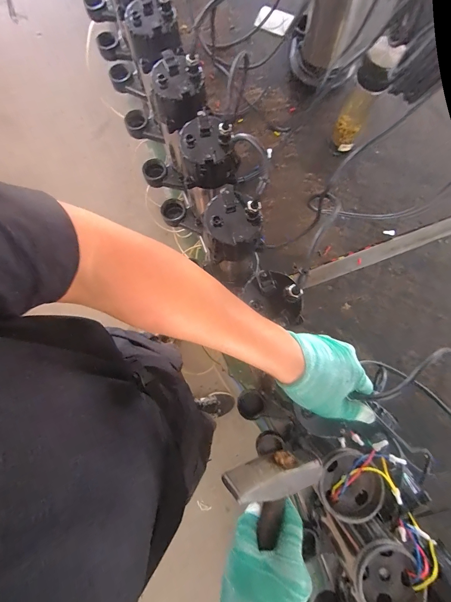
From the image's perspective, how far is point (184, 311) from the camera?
0.851ft

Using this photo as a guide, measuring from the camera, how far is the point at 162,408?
1.284 ft

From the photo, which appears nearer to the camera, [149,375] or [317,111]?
[149,375]

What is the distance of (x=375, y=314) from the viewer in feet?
2.02

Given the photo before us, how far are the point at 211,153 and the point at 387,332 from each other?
0.50m

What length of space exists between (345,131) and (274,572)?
780mm

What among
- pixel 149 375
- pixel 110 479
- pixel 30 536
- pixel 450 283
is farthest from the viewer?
pixel 450 283

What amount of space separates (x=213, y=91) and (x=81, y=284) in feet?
2.26

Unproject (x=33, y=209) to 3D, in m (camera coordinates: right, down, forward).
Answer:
(-0.140, -0.067, 0.203)

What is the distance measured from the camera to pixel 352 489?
40.4 cm

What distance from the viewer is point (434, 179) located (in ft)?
2.04

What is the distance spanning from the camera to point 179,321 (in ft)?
0.88

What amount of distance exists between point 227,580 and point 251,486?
0.391ft

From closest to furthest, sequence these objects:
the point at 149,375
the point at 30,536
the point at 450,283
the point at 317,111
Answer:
the point at 30,536
the point at 149,375
the point at 450,283
the point at 317,111

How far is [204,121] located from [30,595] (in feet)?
1.71

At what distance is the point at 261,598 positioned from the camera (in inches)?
11.00

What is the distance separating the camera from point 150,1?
0.47 m

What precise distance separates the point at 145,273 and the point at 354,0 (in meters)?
0.72

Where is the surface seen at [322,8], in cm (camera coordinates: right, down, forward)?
(20.1, -60.8, 57.8)

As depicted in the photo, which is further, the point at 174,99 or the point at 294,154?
the point at 294,154

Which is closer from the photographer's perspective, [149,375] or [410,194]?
[149,375]

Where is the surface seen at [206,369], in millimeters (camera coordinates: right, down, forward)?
(-89, 323, 1320)

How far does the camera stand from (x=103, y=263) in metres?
0.23
